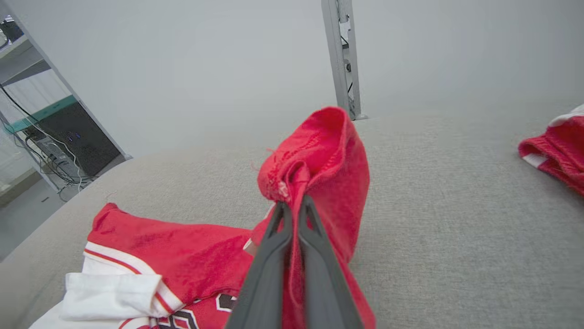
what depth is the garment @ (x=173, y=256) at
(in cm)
Around 22.9 cm.
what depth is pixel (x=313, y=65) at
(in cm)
Around 63.3 cm.
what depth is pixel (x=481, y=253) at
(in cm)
Around 17.4 cm.
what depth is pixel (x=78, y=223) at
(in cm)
Around 39.1 cm.
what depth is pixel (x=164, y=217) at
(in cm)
Around 32.2 cm.
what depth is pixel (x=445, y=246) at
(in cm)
Around 18.6 cm.
